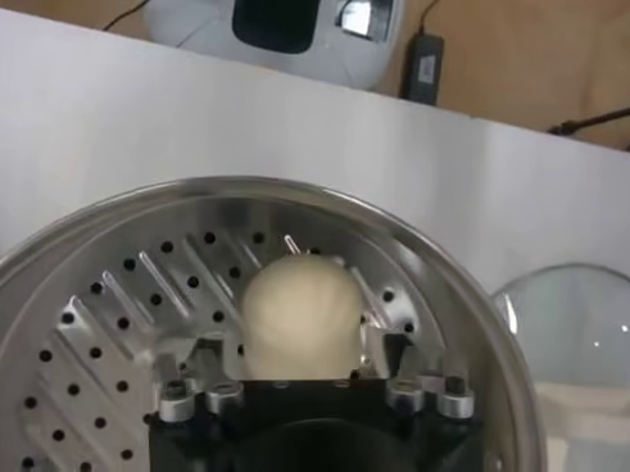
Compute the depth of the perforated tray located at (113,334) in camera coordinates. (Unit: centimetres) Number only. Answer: 23.2
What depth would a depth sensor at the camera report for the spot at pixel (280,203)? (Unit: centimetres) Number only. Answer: 24.4
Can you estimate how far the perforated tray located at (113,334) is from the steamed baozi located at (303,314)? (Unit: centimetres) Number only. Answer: 10.9
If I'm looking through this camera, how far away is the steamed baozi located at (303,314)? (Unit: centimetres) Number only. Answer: 22.5
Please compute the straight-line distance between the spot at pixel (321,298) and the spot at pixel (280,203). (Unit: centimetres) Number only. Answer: 6.2
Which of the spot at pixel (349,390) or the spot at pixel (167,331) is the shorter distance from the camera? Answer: spot at pixel (349,390)
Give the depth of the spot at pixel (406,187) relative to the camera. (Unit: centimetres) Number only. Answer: 42.1
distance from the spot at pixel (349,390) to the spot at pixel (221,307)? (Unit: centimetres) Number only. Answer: 11.0
